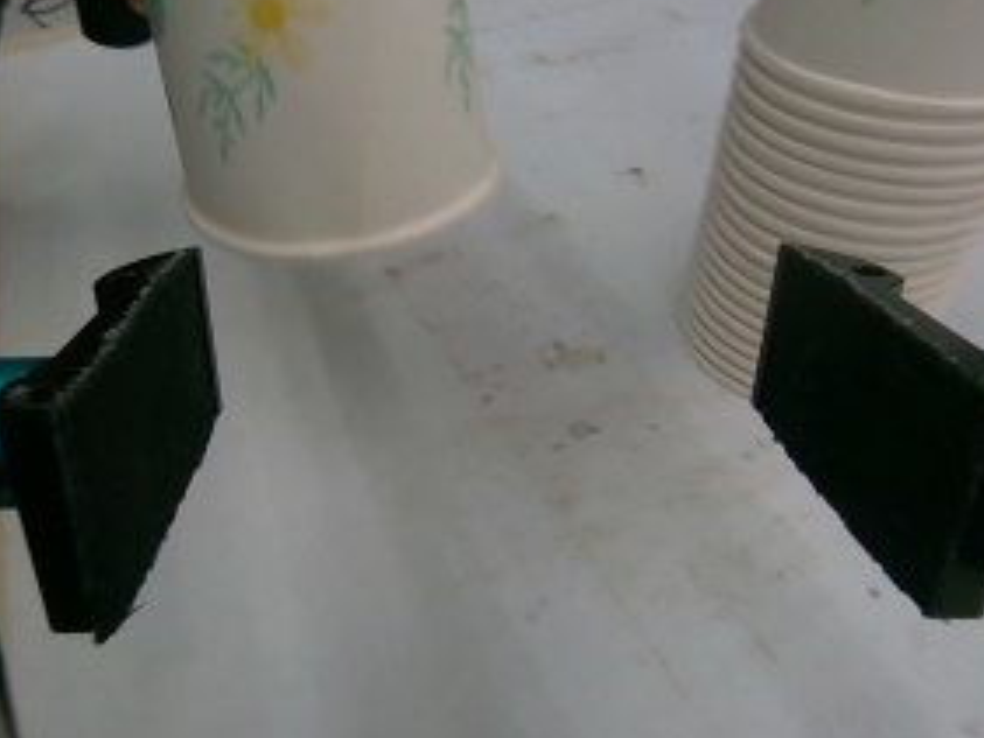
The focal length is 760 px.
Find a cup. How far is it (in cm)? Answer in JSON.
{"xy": [306, 8], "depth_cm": 12.4}
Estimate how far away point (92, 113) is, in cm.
39.7
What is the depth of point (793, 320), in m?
0.10
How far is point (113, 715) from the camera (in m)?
0.17
